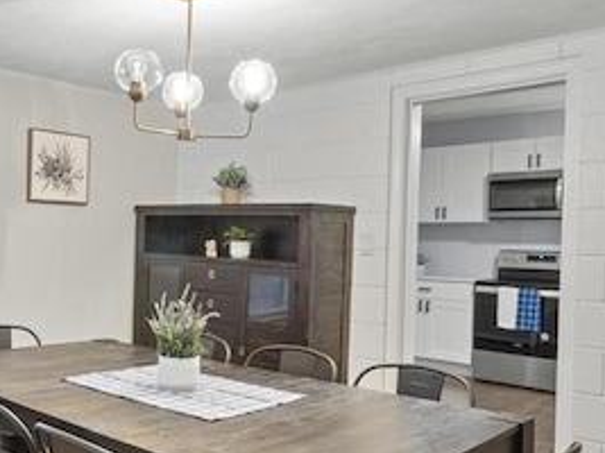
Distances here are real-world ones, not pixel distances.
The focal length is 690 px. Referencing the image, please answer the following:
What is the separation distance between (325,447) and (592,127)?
2.31 m

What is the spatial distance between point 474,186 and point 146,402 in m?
5.06

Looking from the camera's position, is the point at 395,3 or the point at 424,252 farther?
the point at 424,252

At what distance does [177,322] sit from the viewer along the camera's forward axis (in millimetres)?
2384

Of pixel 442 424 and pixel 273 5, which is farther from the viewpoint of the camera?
pixel 273 5

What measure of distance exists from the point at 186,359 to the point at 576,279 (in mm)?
2010

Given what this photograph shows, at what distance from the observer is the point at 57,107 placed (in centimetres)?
421

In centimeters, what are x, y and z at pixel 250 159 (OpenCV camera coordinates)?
(-38, -45, 476)

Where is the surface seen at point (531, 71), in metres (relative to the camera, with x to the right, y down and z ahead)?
(1.07, -0.74, 3.66)

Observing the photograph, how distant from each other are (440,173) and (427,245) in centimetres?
77

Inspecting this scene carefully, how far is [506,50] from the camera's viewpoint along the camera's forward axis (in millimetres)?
3734

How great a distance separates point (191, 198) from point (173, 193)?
0.16 metres

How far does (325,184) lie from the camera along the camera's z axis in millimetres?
4395

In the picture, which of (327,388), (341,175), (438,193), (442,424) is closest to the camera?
(442,424)

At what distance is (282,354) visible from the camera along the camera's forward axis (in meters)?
3.25

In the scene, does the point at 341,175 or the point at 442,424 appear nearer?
the point at 442,424

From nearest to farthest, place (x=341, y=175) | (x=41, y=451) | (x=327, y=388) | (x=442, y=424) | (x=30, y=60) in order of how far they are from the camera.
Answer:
(x=41, y=451), (x=442, y=424), (x=327, y=388), (x=30, y=60), (x=341, y=175)

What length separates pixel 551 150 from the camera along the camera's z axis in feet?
20.7

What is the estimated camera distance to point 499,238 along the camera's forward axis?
682 centimetres

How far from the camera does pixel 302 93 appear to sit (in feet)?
14.8

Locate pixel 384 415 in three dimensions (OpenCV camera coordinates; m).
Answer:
(0.24, 0.59, 2.20)

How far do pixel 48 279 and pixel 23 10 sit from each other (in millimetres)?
1864

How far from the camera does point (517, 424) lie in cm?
213
